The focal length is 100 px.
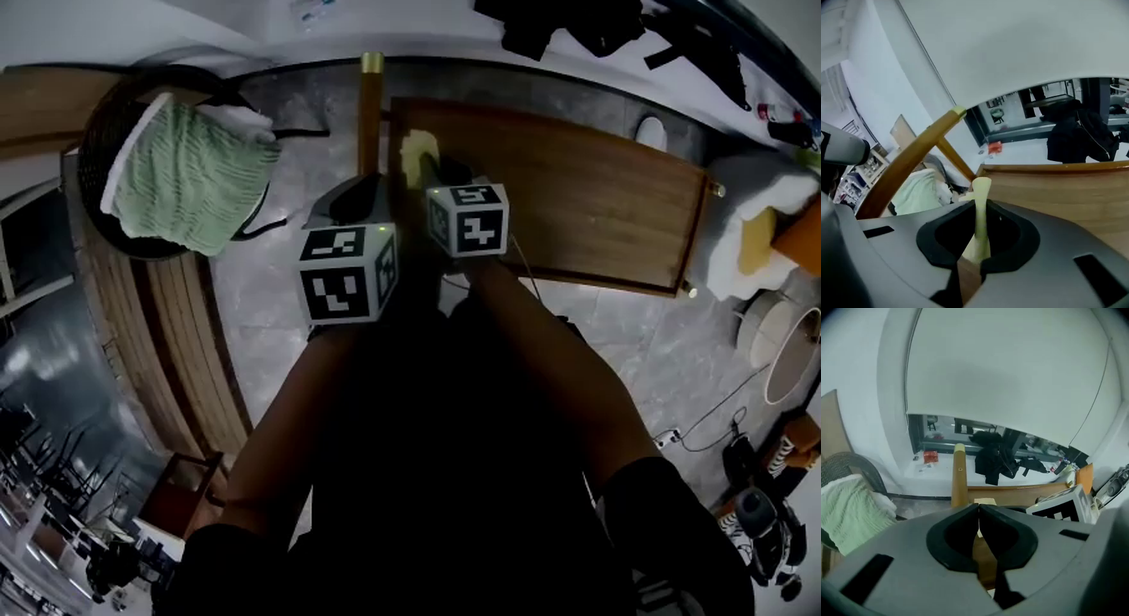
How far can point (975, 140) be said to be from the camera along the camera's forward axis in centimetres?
80.2

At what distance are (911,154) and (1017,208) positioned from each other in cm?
13.0

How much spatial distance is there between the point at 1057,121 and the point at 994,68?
21.40 inches

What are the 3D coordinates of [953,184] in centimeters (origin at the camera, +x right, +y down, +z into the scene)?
(-24.4, 34.4, 106.0)

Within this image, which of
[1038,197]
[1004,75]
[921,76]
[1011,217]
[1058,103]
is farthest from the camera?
[1058,103]

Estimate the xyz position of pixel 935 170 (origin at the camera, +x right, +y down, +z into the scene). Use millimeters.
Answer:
(-309, 128, 730)

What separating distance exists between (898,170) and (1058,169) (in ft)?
0.70

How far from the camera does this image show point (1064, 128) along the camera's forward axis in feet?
1.22

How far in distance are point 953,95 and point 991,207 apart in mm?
675

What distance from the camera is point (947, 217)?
0.06m

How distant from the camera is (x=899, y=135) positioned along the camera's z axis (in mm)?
892

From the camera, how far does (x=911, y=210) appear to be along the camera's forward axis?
447 millimetres

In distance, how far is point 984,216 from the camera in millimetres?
92

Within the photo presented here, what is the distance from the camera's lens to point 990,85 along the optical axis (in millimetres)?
444

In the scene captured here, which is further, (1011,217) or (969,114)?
(969,114)

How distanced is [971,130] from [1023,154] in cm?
43.3

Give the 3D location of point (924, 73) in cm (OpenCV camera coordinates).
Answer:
(-30.9, -47.9, 44.2)

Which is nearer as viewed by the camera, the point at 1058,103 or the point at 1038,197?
the point at 1038,197

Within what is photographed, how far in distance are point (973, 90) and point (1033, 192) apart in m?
0.57

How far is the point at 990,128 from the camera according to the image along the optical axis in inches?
38.70

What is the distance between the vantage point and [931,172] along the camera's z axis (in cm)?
67.7

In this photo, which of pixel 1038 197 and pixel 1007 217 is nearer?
pixel 1007 217

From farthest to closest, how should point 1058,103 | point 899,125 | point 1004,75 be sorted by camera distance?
point 899,125 → point 1058,103 → point 1004,75
